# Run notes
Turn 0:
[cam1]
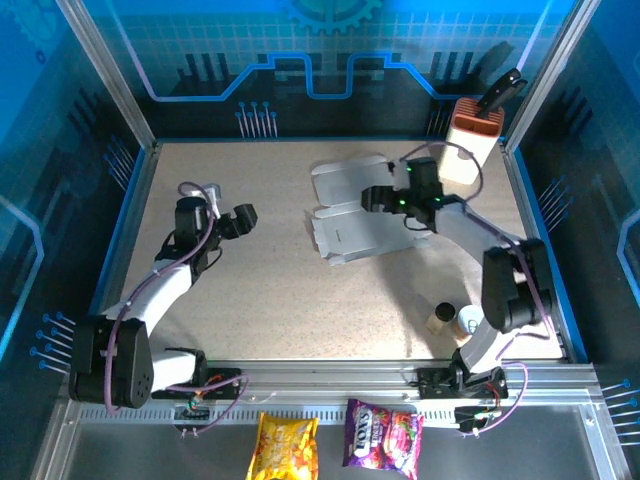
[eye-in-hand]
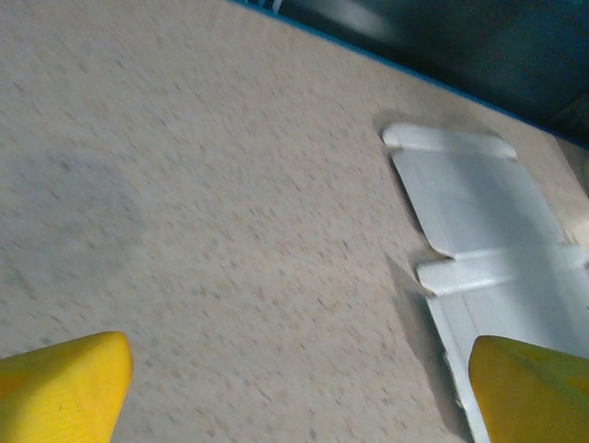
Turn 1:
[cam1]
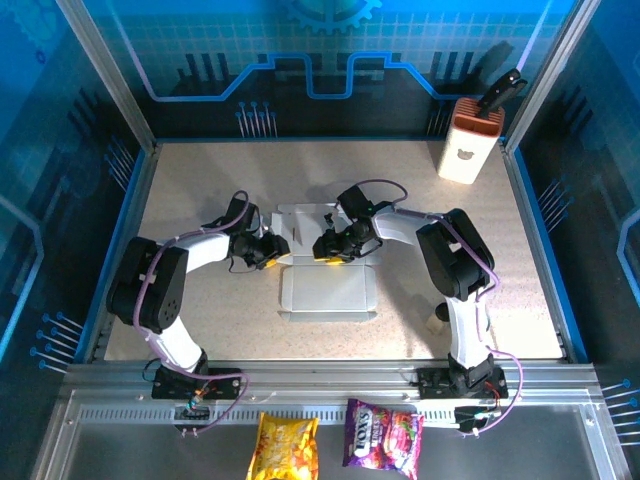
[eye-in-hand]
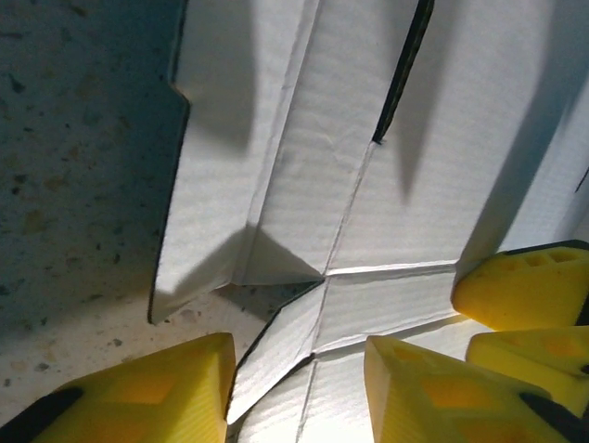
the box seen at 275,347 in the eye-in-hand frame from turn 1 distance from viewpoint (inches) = 4.1
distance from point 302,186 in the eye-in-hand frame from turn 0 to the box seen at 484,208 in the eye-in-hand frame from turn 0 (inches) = 9.3
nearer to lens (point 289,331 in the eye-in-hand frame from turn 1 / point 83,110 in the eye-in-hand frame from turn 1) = point 83,110 in the eye-in-hand frame from turn 1
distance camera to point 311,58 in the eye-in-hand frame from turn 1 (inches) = 3.3
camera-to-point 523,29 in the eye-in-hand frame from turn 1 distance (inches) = 5.0
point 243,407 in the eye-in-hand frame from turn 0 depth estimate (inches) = 8.5
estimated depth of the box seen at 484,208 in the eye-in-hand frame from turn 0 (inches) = 16.3
